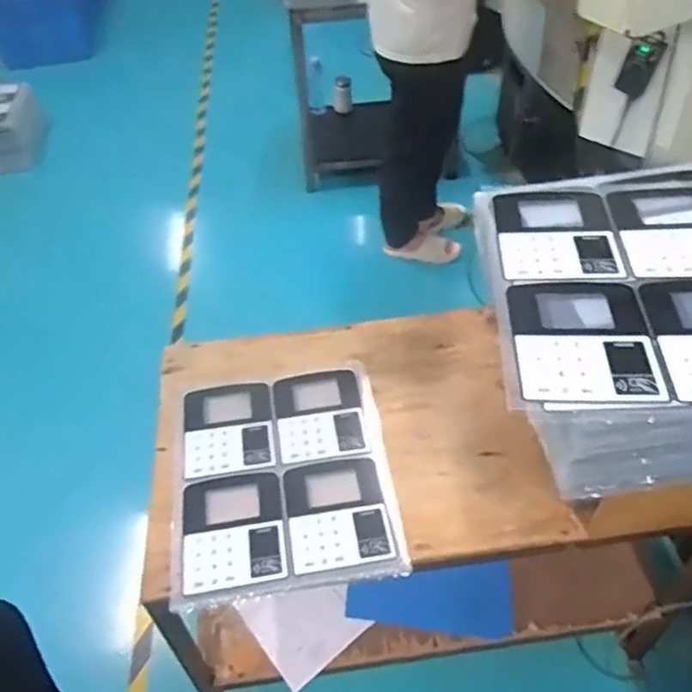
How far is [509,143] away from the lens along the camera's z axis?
97.32 inches

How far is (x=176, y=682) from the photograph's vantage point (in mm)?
1396

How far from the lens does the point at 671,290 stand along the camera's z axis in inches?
30.47

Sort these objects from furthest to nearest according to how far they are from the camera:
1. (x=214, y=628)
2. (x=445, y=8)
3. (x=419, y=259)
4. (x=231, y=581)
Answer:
1. (x=419, y=259)
2. (x=445, y=8)
3. (x=214, y=628)
4. (x=231, y=581)

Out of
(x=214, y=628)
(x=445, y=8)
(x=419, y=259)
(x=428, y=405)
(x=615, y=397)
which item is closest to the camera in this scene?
(x=615, y=397)

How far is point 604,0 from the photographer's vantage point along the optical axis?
46.55 inches

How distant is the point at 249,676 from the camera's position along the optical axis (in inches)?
44.96

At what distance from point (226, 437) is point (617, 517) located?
0.594 m

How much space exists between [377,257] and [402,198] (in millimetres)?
228

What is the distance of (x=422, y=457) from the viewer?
1020mm

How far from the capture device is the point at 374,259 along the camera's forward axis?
7.173 feet

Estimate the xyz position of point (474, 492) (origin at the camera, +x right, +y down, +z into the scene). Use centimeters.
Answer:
(19.3, 22.0, 98.3)

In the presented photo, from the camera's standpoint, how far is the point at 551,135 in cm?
220.5

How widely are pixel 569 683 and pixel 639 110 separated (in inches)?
47.94

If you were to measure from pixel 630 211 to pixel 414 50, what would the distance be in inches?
39.33

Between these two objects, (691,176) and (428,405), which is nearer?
(691,176)

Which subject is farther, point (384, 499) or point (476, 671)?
point (476, 671)

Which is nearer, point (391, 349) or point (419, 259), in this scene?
point (391, 349)

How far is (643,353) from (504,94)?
2.053m

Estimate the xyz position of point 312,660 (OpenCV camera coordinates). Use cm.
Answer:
(-5.8, 55.2, 114.7)

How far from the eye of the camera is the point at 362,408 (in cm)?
109.5

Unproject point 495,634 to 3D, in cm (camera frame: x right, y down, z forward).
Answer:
(27.1, 52.0, 118.0)

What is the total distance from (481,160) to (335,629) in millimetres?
2034
